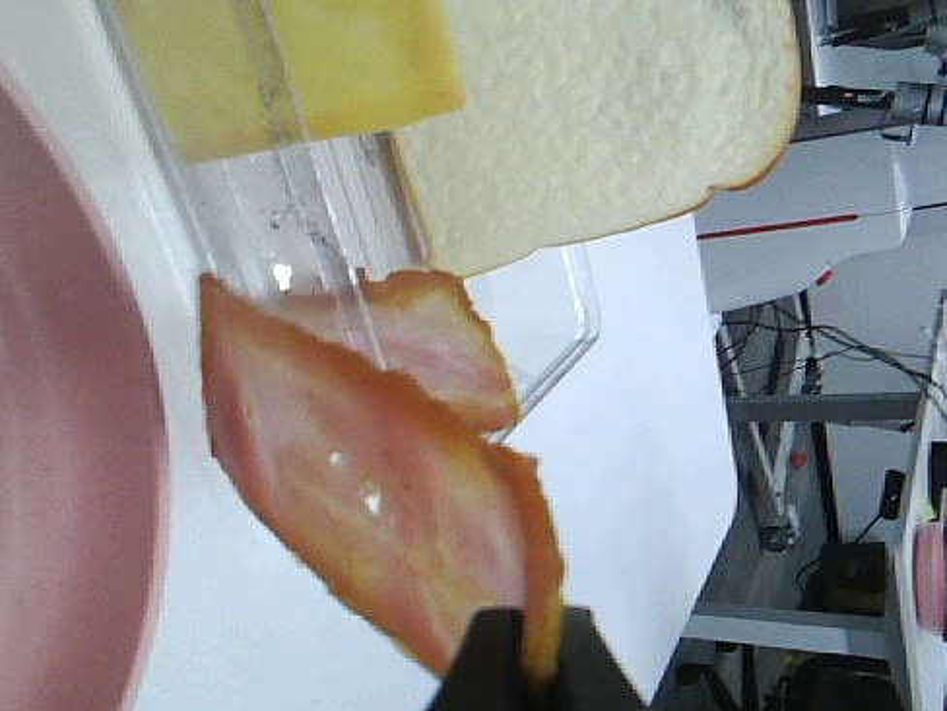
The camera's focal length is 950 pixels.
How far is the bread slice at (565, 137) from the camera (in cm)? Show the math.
Real size ~ 12.6 cm
Edges: (394, 137), (788, 137)
Apparent size = 788 - 394 = 394 px
Depth = focal length * real size / apparent size = 950 * 12.6 / 394 = 30.4 cm
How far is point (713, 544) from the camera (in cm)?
63.9
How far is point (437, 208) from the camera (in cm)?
32.2
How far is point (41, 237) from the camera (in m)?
0.187
